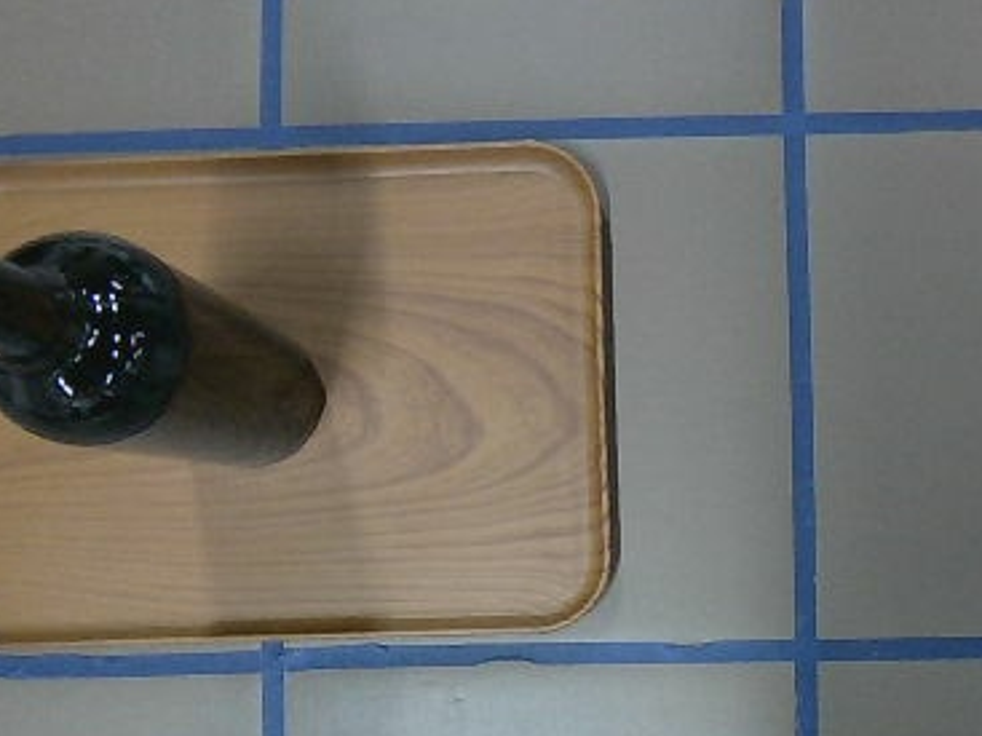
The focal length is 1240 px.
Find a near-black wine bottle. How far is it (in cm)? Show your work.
Position in the image: (94, 346)
Endpoints: (65, 439), (91, 235)
Apparent span = √((91 − 65)² + (439 − 235)²) = 206 px
Physical span ≈ 6.7 cm
Distance = focal length × physical span ÷ apparent span = 1240 × 6.7 ÷ 206 = 40.3 cm
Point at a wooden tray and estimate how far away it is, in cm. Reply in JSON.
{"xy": [434, 274], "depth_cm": 56.4}
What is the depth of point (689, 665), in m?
0.55
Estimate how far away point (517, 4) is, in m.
0.57
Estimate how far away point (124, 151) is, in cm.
57.1
